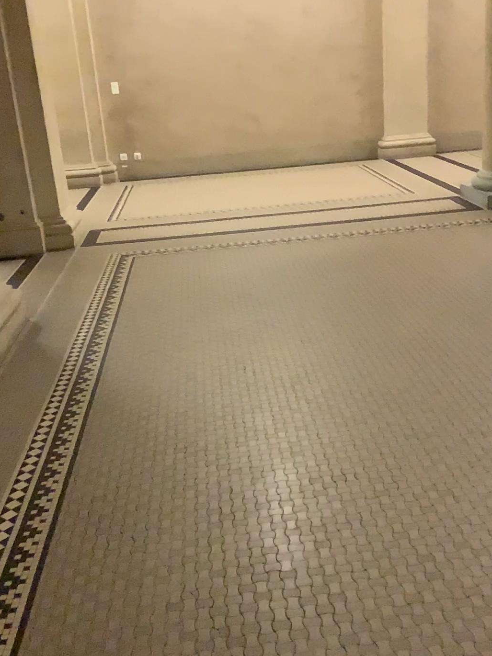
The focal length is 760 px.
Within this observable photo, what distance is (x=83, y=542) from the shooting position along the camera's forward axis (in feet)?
7.80

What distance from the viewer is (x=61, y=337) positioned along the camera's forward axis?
419 cm

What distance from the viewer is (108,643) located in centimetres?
195

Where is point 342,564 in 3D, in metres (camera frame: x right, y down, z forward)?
(0.27, 0.67, 2.16)

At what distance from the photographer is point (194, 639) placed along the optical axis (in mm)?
1934

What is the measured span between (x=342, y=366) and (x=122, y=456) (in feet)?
3.74

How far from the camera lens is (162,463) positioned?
2814 mm

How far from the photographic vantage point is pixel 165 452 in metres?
2.89

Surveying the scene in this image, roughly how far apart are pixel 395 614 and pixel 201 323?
2491mm

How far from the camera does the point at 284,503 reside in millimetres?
2496

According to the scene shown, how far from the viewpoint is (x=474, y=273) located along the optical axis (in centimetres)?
480

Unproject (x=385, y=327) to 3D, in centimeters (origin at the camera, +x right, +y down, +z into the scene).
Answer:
(72, 0, 396)

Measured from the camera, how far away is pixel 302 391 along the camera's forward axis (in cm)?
329

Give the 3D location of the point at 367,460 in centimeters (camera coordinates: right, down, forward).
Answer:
(43, 47, 271)
